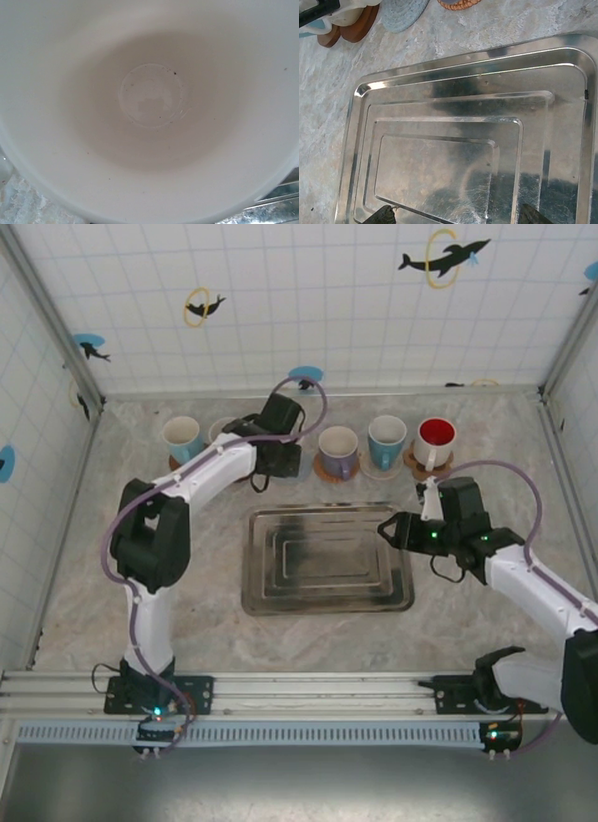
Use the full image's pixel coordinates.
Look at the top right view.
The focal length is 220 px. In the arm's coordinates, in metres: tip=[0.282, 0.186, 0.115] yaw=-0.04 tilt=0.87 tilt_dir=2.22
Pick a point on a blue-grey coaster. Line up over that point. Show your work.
Blue-grey coaster: pixel (404, 14)
Where the gripper would land: (534, 196)
Gap right in the image ≈ -0.158 m
Gap up in the image ≈ 0.236 m
Image right, in the arm's axes = (cos(yaw), sin(yaw)) = (cos(-0.04), sin(-0.04)) = (0.999, -0.040)
Image up, in the arm's axes = (-sin(yaw), cos(yaw)) = (0.040, 0.999)
Move = gap right × image right + gap up × image up = -0.158 × (0.999, -0.040) + 0.236 × (0.040, 0.999) = (-0.148, 0.242) m
New position = tip + move = (0.282, 0.186) + (-0.148, 0.242) = (0.134, 0.428) m
Length of the move = √((-0.148)² + 0.242²) = 0.284 m
Lined up already (within 0.02 m)? 0.284 ≥ 0.02, so no
